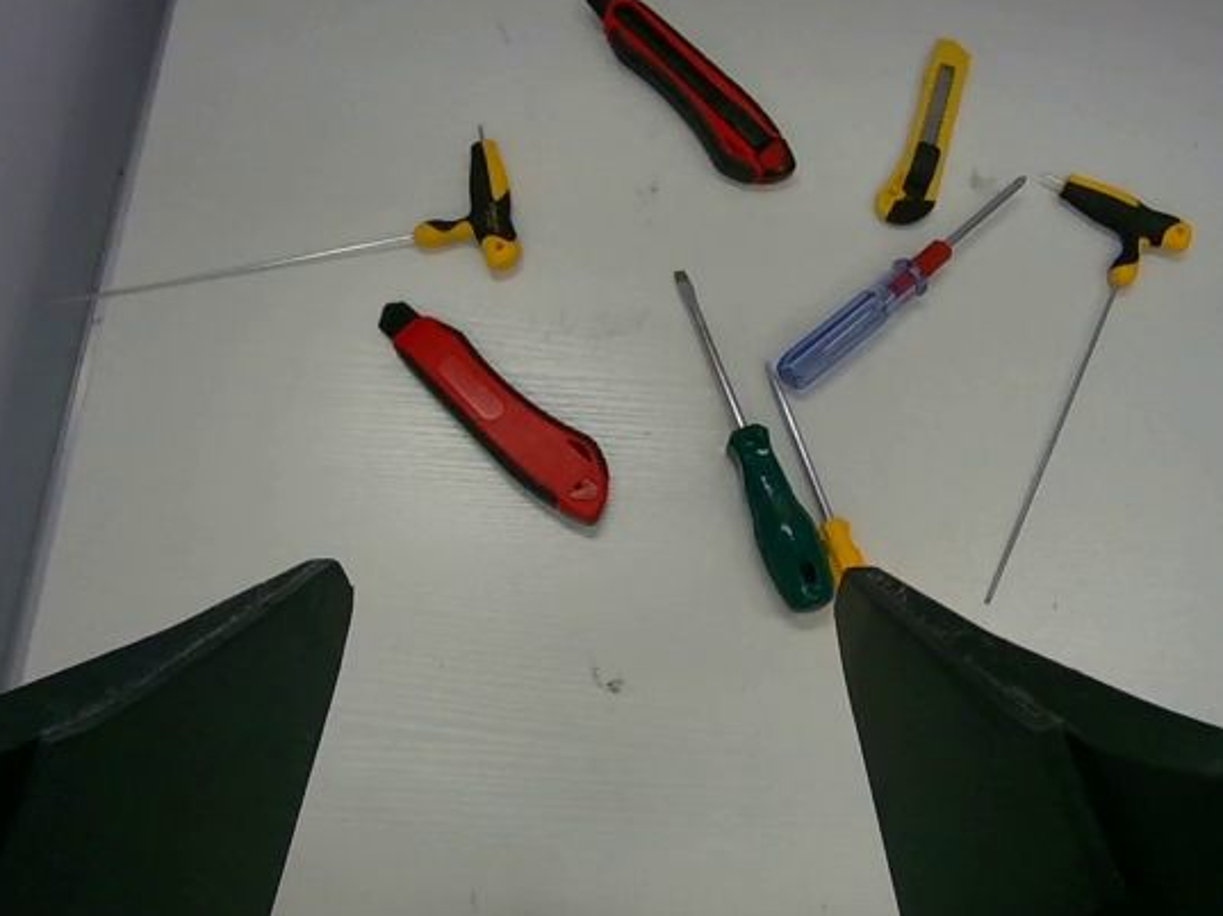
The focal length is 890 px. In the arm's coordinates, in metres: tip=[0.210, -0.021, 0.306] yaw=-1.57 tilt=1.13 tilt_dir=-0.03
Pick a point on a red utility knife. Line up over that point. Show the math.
Red utility knife: pixel (545, 454)
Where the gripper would land: (575, 665)
Gap right in the image ≈ -0.016 m
Gap up in the image ≈ 0.101 m
Image right, in the arm's axes = (cos(yaw), sin(yaw)) = (cos(-1.57), sin(-1.57)) = (0.001, -1.000)
Image up, in the arm's axes = (-sin(yaw), cos(yaw)) = (1.000, 0.001)
Move = gap right × image right + gap up × image up = -0.016 × (0.001, -1.000) + 0.101 × (1.000, 0.001) = (0.101, 0.016) m
New position = tip + move = (0.210, -0.021) + (0.101, 0.016) = (0.311, -0.005) m
Length of the move = √(0.101² + 0.016²) = 0.102 m
Already lined up (within 0.02 m)? 0.102 ≥ 0.02, so no
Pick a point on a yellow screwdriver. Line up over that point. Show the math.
Yellow screwdriver: pixel (483, 226)
Where the gripper would land: (575, 665)
Gap right in the image ≈ -0.052 m
Gap up in the image ≈ 0.228 m
Image right, in the arm's axes = (cos(yaw), sin(yaw)) = (cos(-1.57), sin(-1.57)) = (0.001, -1.000)
Image up, in the arm's axes = (-sin(yaw), cos(yaw)) = (1.000, 0.001)
Move = gap right × image right + gap up × image up = -0.052 × (0.001, -1.000) + 0.228 × (1.000, 0.001) = (0.228, 0.052) m
New position = tip + move = (0.210, -0.021) + (0.228, 0.052) = (0.438, 0.031) m
Length of the move = √(0.228² + 0.052²) = 0.234 m
Already lined up (within 0.02 m)? 0.234 ≥ 0.02, so no
